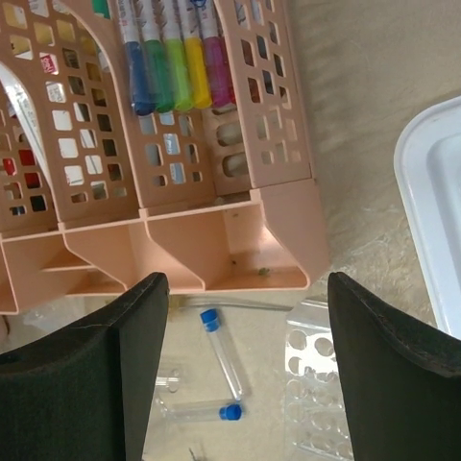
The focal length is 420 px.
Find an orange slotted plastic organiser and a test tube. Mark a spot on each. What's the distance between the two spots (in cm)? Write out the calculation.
Orange slotted plastic organiser: pixel (174, 194), depth ≈ 28.3 cm
Test tube: pixel (217, 333), depth ≈ 36.2 cm
Difference across the image ≈ 11.5 cm
Depth difference = 36.2 - 28.3 = 7.9 cm
Total distance = sqrt(difference across the image^2 + depth difference^2) = sqrt(11.5^2 + 7.9^2) = 14.0 cm
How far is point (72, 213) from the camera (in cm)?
30.3
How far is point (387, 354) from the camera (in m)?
0.09
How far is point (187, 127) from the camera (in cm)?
30.7
